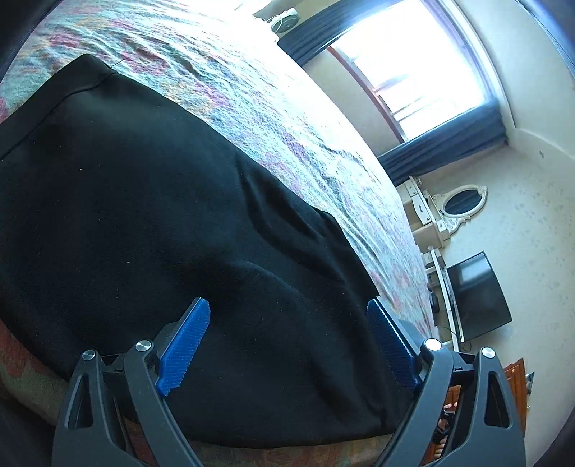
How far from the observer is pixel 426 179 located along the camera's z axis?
264.1 centimetres

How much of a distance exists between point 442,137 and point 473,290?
6.799ft

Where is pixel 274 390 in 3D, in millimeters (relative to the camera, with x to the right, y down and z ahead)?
(-8, 107, 130)

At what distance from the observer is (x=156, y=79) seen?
170 millimetres

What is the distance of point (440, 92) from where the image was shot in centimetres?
201.9

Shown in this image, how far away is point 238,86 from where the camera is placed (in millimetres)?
309

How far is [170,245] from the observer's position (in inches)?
4.97

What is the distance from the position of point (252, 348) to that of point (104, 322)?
97mm

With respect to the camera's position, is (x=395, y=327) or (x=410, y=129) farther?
(x=410, y=129)

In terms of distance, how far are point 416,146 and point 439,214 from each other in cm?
95.8

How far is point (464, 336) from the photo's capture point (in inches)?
46.12

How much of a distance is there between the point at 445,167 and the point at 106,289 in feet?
11.564

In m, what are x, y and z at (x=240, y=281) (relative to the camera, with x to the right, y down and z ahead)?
(-0.031, 0.029, 0.151)

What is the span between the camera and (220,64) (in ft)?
0.988

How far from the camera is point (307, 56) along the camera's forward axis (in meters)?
1.979

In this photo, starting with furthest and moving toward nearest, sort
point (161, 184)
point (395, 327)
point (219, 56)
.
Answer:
point (219, 56)
point (161, 184)
point (395, 327)

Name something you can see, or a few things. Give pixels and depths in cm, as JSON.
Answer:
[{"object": "bed", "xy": [251, 89], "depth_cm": 34.4}]

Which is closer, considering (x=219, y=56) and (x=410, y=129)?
(x=219, y=56)
